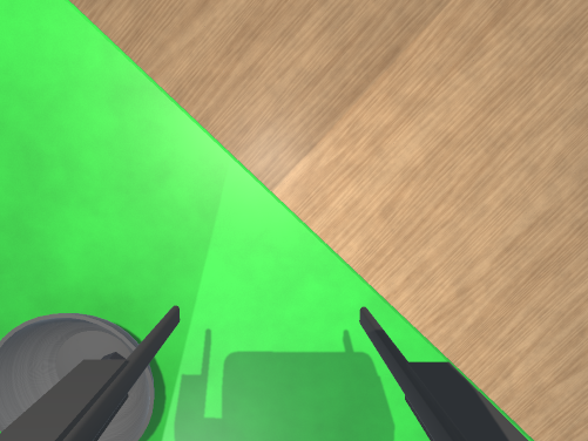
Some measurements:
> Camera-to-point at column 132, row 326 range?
9.6 inches
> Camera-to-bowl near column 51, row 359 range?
9.2 inches
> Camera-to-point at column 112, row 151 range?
8.9 inches
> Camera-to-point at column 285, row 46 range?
34.5 inches
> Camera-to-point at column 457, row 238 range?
38.6 inches
